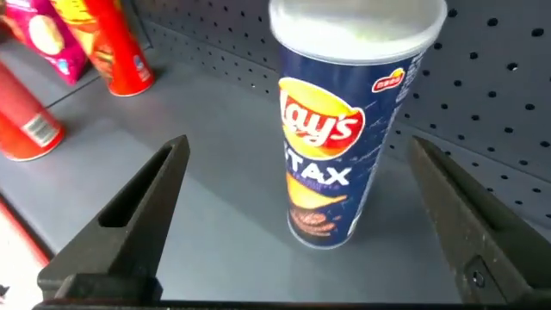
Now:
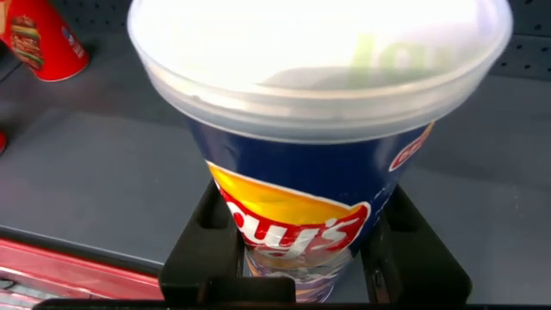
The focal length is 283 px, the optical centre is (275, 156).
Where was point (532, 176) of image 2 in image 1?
out of view
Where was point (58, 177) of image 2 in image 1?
[78, 185]
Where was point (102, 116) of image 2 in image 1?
[136, 139]
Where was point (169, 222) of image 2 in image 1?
hidden
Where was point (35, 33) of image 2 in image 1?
[111, 59]
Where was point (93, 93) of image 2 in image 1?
[142, 114]
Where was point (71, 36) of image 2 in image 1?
[140, 63]
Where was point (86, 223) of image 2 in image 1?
[73, 238]
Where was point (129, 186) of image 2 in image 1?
hidden
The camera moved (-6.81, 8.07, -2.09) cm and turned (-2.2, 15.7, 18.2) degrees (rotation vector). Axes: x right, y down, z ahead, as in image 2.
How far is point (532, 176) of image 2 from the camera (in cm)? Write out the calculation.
In image 1: out of view, so can't triangulate
Estimated depth ≈ 26.5 cm
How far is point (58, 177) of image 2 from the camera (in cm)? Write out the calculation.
In image 1: (78, 185)
Lens distortion: small
With the camera's turn undone = (78, 185) rotated by (2.2, -15.7, -18.2) degrees = (-39, 271)
Disparity in x = -39 - 58 = -97 px
Pixels from centre = -39 - 275 = -314 px
Depth = (focal length × move right - pixels from centre × move ahead) / disparity = (283 × (-6.81) - (-314) × (-2.09)) / (-97) = (-1927.23 - 656.26) / (-97) = -2583.49 / (-97) = 26.6 cm
